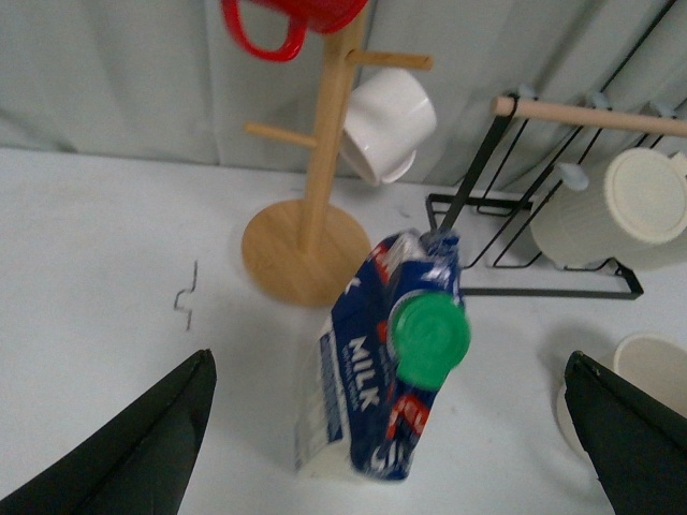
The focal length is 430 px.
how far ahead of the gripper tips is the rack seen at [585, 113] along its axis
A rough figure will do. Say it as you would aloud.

Two hundred seventy-two millimetres

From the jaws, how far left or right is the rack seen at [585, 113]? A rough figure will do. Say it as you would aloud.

Right one hundred eighty-two millimetres

